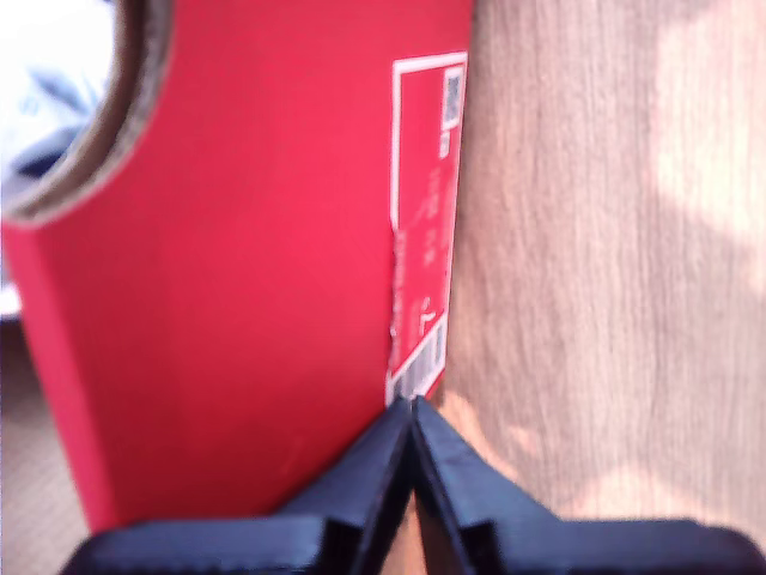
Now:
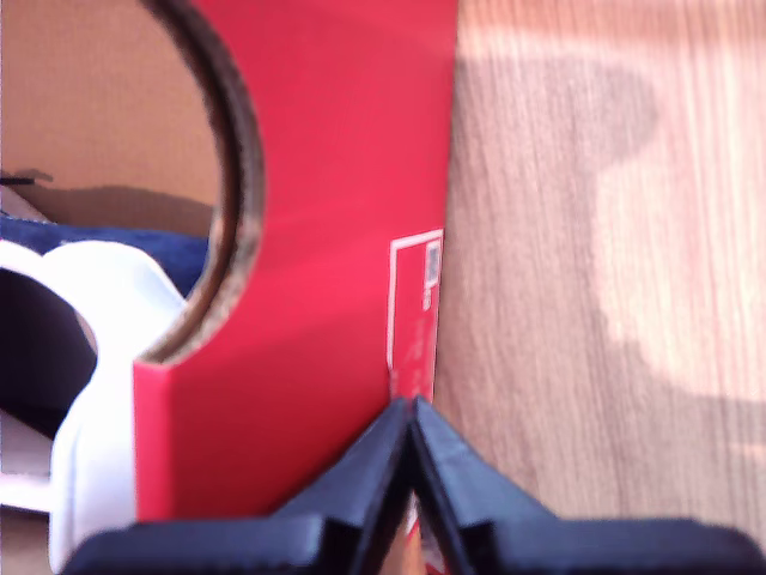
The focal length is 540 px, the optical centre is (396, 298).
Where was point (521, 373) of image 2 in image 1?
[557, 237]
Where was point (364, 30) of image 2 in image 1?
out of view
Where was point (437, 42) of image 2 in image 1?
out of view
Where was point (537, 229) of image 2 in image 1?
[592, 59]
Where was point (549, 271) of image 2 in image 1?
[602, 113]
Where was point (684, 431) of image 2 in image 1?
[740, 302]
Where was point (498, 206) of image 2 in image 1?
[545, 31]
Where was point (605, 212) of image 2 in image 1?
[678, 35]
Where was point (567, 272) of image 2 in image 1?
[624, 114]
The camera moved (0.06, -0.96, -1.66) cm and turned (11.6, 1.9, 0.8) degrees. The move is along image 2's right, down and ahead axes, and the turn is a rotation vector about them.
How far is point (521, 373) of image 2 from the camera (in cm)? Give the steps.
In image 1: (557, 237)
Lens distortion: small
Without the rotation = (557, 237) rotated by (-11.6, -1.9, -0.8) degrees = (537, 345)
Shift in y = 345 - 373 = -28 px
Pixels from centre = 345 - 298 = 47 px
Depth = (focal length · move down - pixels from centre · move ahead) / shift = (540 · (-0.96) - 47 · (-1.66)) / (-28) = (-518.4 - (-78.02)) / (-28) = -440.38 / (-28) = 15.7 cm
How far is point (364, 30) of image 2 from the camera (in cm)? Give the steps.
In image 1: out of view, so can't triangulate
Depth ≈ 9.3 cm
